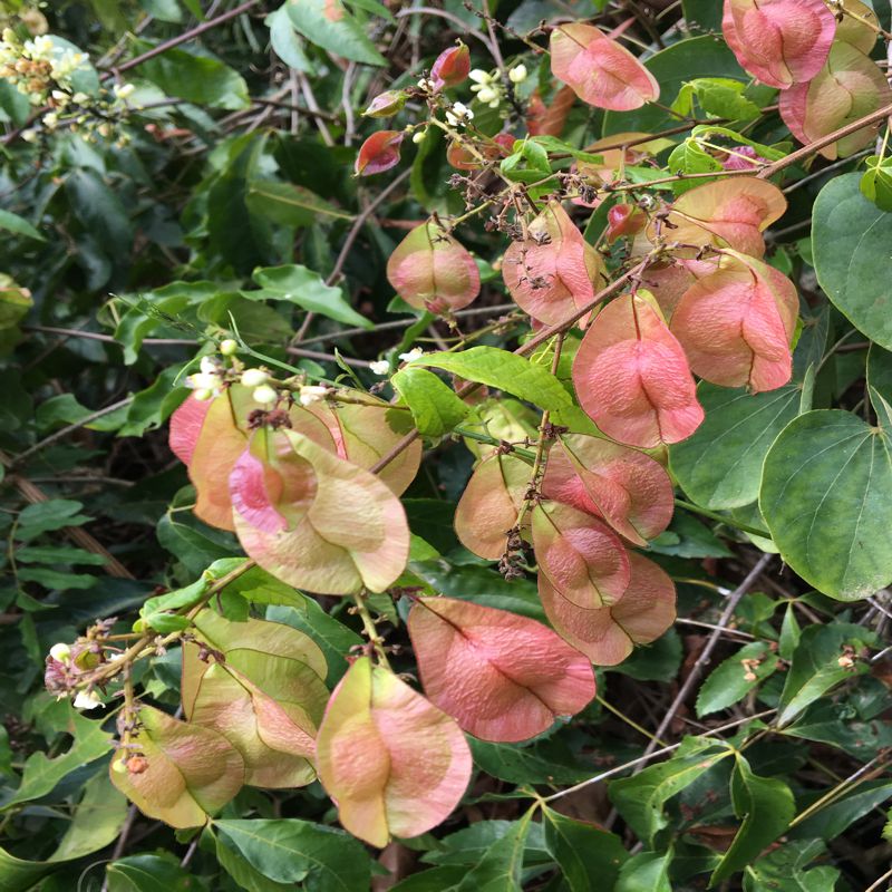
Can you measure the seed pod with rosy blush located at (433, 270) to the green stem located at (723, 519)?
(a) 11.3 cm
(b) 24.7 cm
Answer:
a
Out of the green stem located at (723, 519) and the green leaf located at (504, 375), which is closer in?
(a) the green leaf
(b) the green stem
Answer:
a
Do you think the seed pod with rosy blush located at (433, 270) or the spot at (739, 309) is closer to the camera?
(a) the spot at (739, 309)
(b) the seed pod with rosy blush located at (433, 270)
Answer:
a
